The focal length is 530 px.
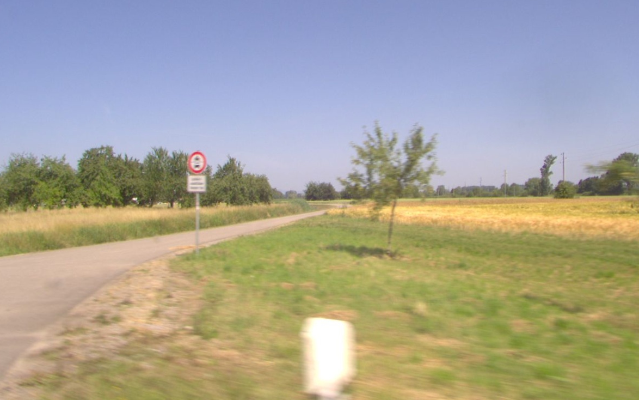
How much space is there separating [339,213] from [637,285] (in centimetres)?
3460

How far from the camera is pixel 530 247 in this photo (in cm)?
2188

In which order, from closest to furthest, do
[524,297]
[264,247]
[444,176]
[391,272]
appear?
[524,297] < [391,272] < [444,176] < [264,247]

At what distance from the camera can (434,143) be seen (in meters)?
17.4

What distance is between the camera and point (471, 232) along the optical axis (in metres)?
28.5

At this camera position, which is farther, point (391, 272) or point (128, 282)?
point (391, 272)

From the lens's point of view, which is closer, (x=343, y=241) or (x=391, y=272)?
(x=391, y=272)

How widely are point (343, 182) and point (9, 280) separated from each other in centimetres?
1015

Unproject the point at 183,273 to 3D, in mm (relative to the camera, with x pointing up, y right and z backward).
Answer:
(-1630, -3130, -12277)

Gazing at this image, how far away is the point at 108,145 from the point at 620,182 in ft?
246

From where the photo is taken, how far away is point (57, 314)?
25.0 ft

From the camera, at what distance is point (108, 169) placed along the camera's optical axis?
7020 centimetres

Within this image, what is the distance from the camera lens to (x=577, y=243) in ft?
72.3

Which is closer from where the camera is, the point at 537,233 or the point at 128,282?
the point at 128,282

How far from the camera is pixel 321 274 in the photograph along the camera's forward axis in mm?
12620

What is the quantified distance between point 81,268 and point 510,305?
10134 mm

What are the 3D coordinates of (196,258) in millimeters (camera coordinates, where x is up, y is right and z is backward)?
(-1496, -3248, -14172)

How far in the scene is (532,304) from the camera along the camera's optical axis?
10.6 m

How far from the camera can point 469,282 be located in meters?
13.7

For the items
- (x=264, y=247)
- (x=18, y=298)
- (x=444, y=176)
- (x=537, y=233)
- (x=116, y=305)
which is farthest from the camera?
(x=537, y=233)

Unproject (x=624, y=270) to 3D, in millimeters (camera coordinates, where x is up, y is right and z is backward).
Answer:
(-2002, 9041, -15798)

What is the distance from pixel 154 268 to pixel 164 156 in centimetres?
6454

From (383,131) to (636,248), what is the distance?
33.7 feet
